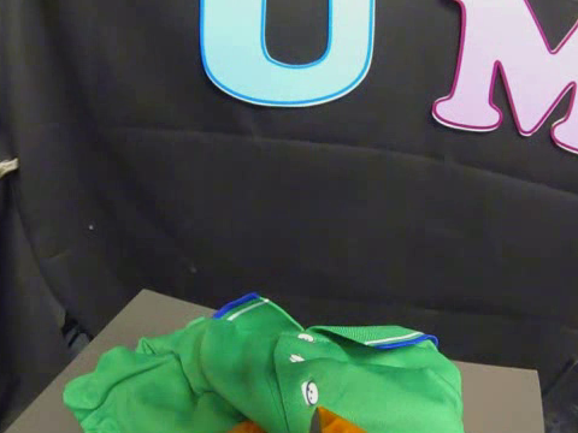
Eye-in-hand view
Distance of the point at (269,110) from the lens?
676 mm.
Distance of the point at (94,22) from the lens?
668 mm.
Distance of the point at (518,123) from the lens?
556 mm.
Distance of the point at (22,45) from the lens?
664 mm.
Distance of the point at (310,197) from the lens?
730 mm.
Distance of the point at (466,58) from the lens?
542 mm.
